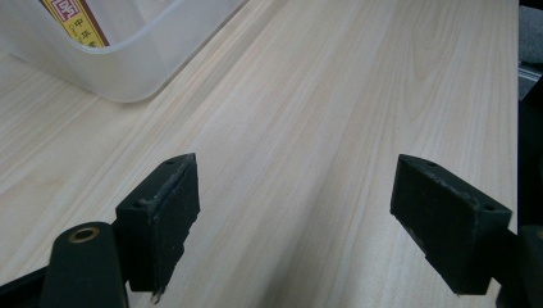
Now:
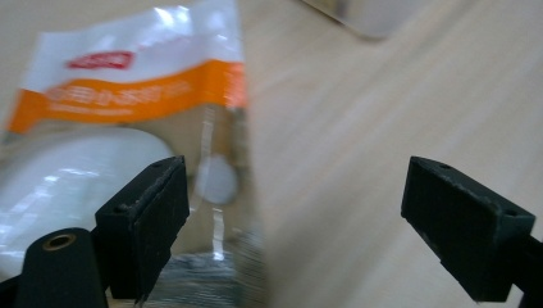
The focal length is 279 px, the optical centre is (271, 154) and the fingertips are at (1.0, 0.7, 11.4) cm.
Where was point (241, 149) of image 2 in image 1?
out of view
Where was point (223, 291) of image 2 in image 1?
out of view
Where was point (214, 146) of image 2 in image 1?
out of view
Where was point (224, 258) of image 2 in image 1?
out of view
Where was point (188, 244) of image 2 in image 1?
out of view
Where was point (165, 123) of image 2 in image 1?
out of view
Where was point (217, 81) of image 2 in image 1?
out of view
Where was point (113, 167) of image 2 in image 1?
out of view
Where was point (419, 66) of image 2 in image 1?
[190, 122]
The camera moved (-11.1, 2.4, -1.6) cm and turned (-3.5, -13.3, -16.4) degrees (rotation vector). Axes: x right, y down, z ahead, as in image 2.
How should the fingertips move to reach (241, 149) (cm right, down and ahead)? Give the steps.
Same point in image 1: out of view, so can't triangulate
Estimated depth ≈ 16.9 cm
Right of the camera = (x - centre x) · depth / focal length = (241 - 271) · 16.9 / 279 = -1.8 cm
Down from the camera = (y - centre y) · depth / focal length = (149 - 154) · 16.9 / 279 = -0.3 cm
Offset = (right, down, depth) - fingertips = (-1.8, -0.3, 16.9) - (1.0, 0.7, 11.4) = (-2.8, -1.0, 5.5) cm
Between the fingers? no
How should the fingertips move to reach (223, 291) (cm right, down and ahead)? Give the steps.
Same point in image 1: out of view, so can't triangulate
Estimated depth ≈ 12.6 cm
Right of the camera = (x - centre x) · depth / focal length = (223 - 271) · 12.6 / 279 = -2.2 cm
Down from the camera = (y - centre y) · depth / focal length = (291 - 154) · 12.6 / 279 = 6.2 cm
Offset = (right, down, depth) - fingertips = (-2.2, 6.2, 12.6) - (1.0, 0.7, 11.4) = (-3.2, 5.5, 1.2) cm
Between the fingers? no
